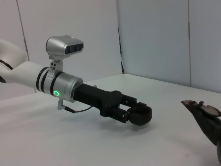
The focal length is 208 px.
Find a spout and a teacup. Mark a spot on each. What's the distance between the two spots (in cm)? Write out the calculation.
Spout: at (203, 115), depth ~ 29.4 cm
Teacup: at (139, 115), depth ~ 40.8 cm
Gap across the image ~ 7.6 cm
Depth gap = 40.8 - 29.4 = 11.4 cm
Distance = sqrt(gap across the image**2 + depth gap**2) = sqrt(7.6**2 + 11.4**2) = 13.7 cm
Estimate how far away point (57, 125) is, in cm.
49.5
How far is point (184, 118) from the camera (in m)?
0.463
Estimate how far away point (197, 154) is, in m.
0.332
